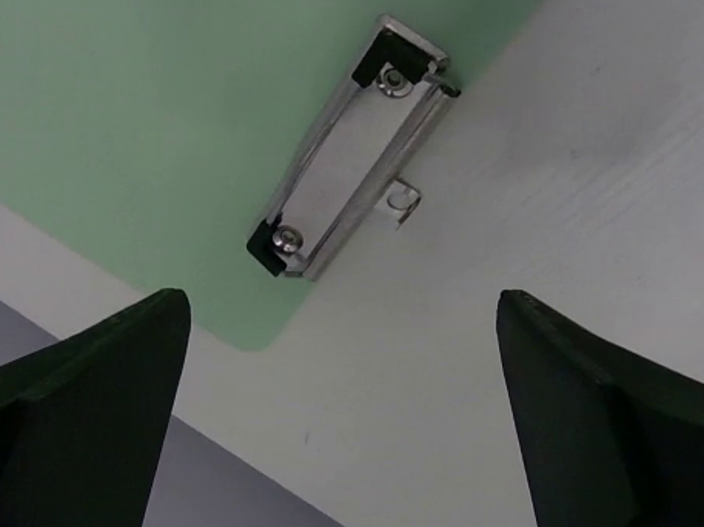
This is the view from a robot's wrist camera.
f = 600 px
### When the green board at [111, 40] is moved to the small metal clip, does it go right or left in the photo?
right

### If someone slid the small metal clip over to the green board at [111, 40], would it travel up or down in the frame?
up

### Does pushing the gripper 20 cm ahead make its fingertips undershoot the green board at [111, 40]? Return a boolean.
false

